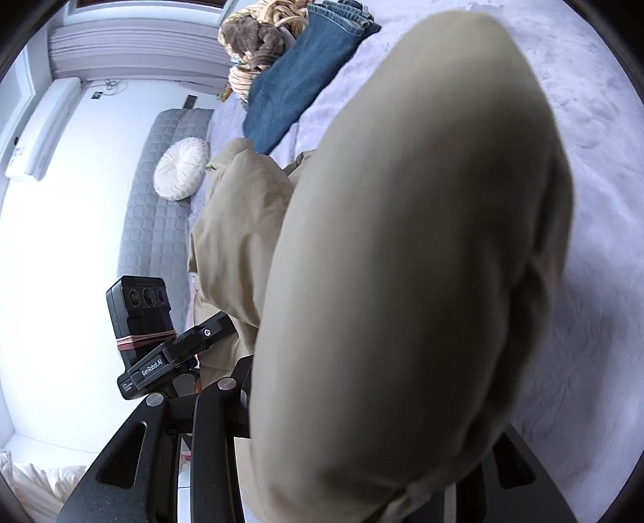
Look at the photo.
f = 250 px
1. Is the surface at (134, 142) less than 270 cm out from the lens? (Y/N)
Y
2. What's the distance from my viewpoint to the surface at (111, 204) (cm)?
107.0 cm
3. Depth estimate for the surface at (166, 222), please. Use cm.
115.2 cm
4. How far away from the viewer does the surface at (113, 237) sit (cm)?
107.1 cm
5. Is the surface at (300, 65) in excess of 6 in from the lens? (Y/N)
Y
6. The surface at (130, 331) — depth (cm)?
17.6 cm
